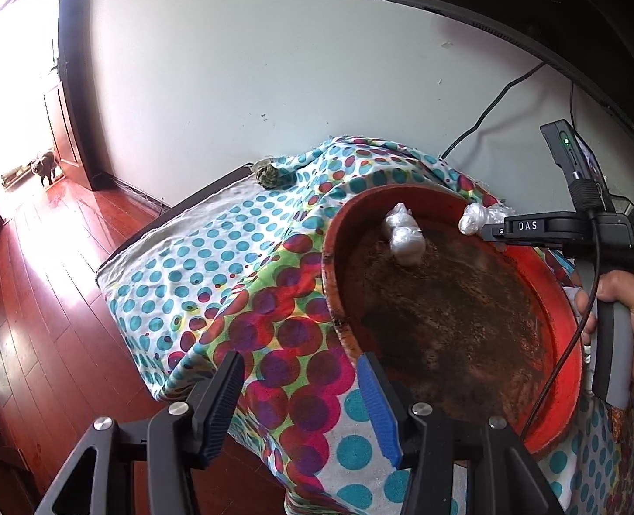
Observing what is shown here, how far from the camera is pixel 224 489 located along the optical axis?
1.559ft

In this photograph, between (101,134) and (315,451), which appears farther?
(101,134)

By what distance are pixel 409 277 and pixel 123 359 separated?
34.59 inches

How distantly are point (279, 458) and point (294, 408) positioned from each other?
52 millimetres

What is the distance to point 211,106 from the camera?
0.643m

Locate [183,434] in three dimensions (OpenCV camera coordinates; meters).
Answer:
(-0.039, 0.051, 0.059)

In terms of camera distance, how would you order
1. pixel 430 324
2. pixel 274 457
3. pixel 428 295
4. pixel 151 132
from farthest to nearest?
pixel 151 132 → pixel 428 295 → pixel 430 324 → pixel 274 457

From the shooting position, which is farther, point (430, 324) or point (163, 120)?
point (163, 120)

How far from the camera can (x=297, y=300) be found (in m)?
0.220

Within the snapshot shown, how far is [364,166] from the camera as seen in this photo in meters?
0.375

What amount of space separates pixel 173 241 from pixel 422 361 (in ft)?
1.483

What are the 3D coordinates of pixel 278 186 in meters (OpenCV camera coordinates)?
(-0.087, -0.168, 0.609)

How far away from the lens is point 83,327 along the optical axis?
0.697 meters

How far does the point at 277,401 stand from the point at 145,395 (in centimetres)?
72.3

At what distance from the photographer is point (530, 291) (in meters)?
0.277

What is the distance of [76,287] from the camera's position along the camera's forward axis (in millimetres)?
812

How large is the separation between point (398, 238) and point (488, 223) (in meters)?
0.113

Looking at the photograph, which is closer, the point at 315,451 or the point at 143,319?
the point at 315,451

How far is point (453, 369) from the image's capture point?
19.1cm

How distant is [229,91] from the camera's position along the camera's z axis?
1.927ft

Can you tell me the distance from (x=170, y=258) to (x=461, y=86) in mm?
599

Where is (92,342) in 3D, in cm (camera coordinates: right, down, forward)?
(-79.7, 28.2, 66.7)

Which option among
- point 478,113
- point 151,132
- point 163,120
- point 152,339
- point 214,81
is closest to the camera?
point 152,339
